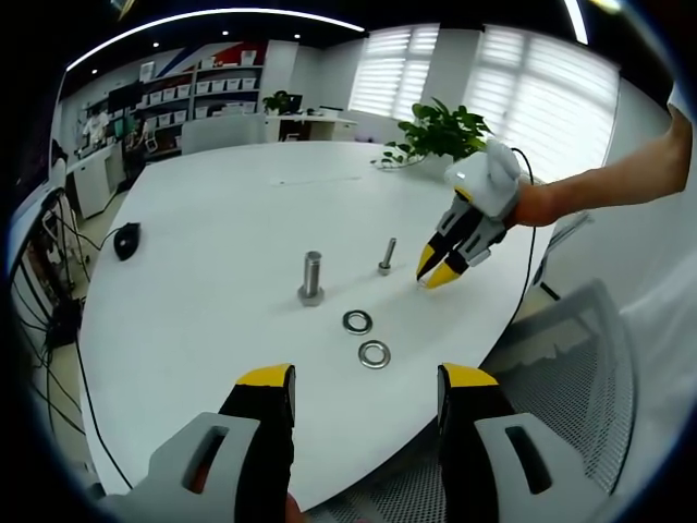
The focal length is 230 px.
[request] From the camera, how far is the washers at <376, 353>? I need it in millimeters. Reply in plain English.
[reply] The washers at <376, 353> is at a depth of 245 millimeters.
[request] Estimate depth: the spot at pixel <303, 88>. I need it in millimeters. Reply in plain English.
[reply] The z-distance from the camera to the spot at pixel <303, 88> is 3734 millimeters.
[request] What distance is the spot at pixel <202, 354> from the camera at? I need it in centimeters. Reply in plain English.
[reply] The depth of the spot at pixel <202, 354> is 19.2 centimeters.
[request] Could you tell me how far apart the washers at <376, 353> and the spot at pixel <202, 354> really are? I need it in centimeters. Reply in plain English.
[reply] Measured point to point, the washers at <376, 353> and the spot at pixel <202, 354> are 19.4 centimeters apart.
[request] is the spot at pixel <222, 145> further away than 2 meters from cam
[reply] No.
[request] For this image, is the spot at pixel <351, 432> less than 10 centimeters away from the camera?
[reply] No.
